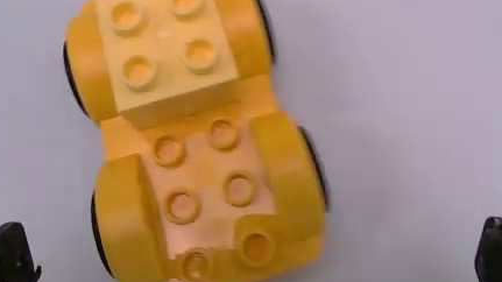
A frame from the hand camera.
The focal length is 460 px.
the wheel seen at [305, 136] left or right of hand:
right
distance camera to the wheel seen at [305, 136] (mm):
131
